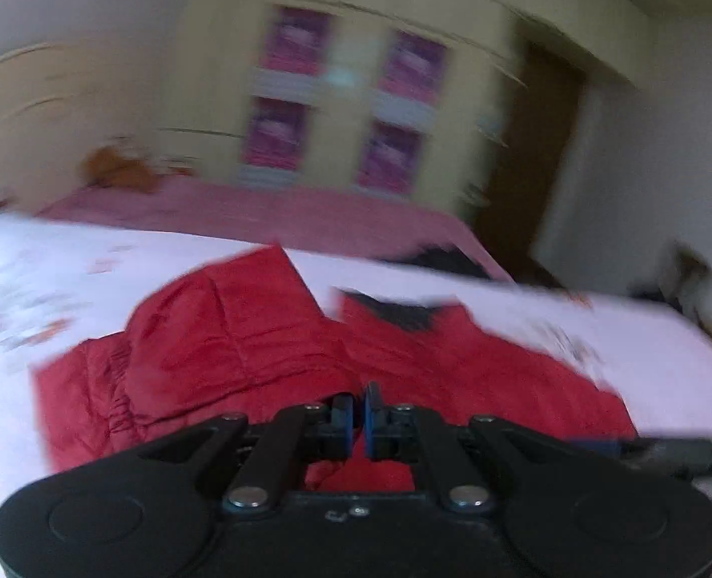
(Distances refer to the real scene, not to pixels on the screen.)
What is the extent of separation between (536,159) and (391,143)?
1.469 metres

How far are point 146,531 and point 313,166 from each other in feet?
7.922

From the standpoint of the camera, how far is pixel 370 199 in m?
1.936

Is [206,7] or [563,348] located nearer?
[563,348]

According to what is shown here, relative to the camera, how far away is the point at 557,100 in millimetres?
2587

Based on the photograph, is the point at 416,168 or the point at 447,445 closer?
the point at 447,445

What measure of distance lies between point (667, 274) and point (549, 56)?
1981 mm

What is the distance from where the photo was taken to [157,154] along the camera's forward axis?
2.034 metres

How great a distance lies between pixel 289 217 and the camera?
4.925 feet

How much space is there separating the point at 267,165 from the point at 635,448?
2.384 metres

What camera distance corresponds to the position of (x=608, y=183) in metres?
2.510

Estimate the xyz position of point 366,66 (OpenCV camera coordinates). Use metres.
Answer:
(0.060, -1.381, 2.021)

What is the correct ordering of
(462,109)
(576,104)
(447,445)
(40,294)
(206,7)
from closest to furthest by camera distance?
1. (447,445)
2. (40,294)
3. (206,7)
4. (462,109)
5. (576,104)

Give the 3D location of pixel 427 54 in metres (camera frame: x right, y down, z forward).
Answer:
(0.444, -1.493, 2.002)

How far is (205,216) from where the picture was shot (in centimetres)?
138.9

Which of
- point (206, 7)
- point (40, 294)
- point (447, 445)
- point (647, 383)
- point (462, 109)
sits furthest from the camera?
point (462, 109)

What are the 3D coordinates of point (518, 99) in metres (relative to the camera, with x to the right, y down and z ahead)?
(1.321, -1.569, 2.577)

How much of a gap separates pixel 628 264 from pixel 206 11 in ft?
11.118

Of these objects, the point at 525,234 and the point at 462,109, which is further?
the point at 525,234

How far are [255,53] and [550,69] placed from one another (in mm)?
2353

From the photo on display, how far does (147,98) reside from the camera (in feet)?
5.423

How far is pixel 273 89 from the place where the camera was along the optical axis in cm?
202.9

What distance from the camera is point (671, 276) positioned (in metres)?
1.806
